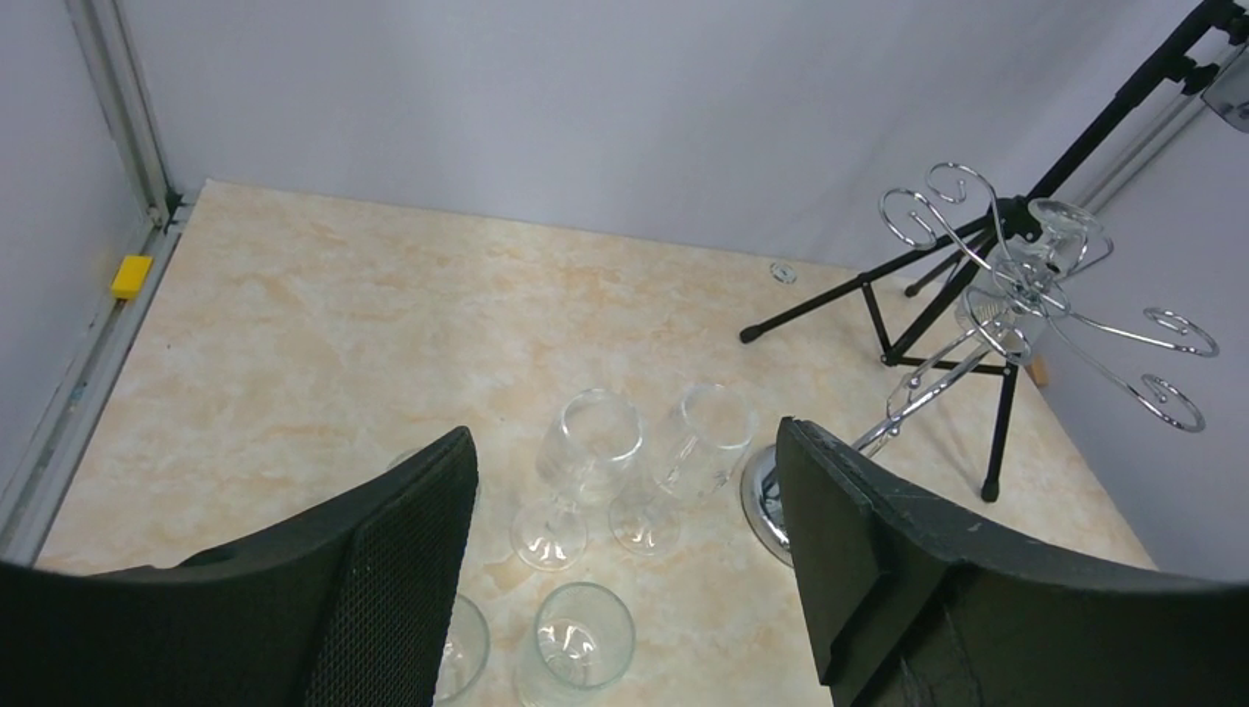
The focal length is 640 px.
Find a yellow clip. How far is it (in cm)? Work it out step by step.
Position in the image: (136, 264)
Edges: (120, 300), (139, 255)
Size in pixels = sqrt((139 - 120)^2 + (300 - 255)^2) = 49 px
True size: about 5.2 cm
Depth = focal length * true size / size in pixels = 640 * 5.2 / 49 = 67.9 cm
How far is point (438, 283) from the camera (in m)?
0.712
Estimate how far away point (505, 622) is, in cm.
50.5
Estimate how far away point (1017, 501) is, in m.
0.764
